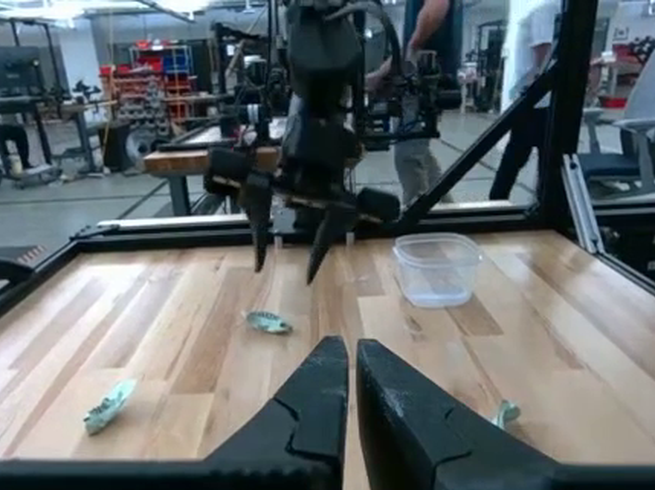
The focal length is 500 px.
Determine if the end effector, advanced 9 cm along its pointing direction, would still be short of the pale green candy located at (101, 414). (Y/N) Y
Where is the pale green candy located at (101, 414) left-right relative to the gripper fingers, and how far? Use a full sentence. The side-to-side move that centers the gripper on the pale green candy located at (101, 414) is 17 cm to the left.
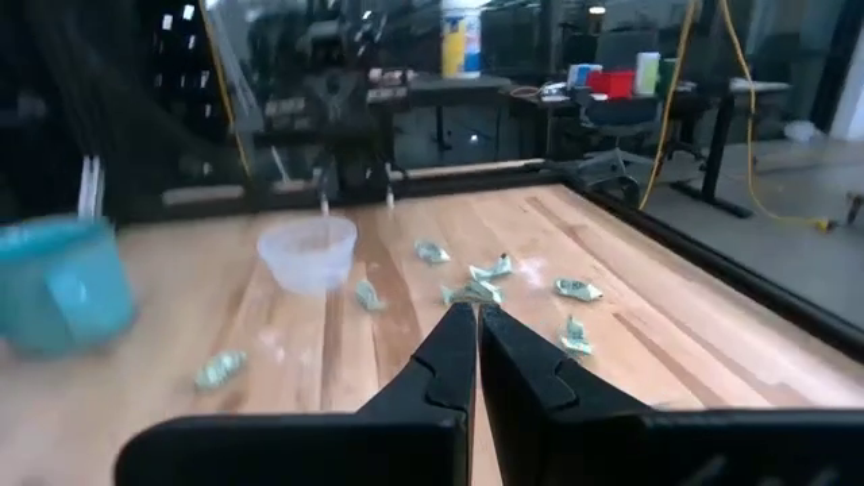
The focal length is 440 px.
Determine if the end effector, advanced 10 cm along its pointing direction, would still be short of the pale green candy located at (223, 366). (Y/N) Y
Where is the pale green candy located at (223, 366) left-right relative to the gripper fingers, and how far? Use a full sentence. The side-to-side move that centers the gripper on the pale green candy located at (223, 366) is 19 cm to the left.
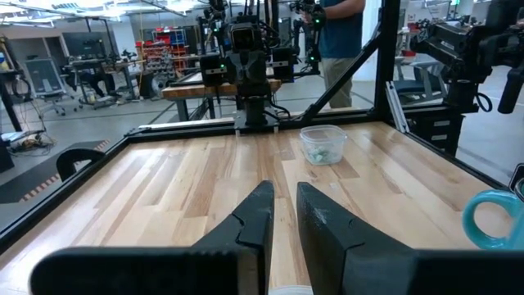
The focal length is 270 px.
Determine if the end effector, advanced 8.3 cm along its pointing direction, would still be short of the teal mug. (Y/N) Y
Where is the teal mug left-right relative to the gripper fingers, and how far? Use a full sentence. The side-to-side move that centers the gripper on the teal mug is 22 cm to the right.
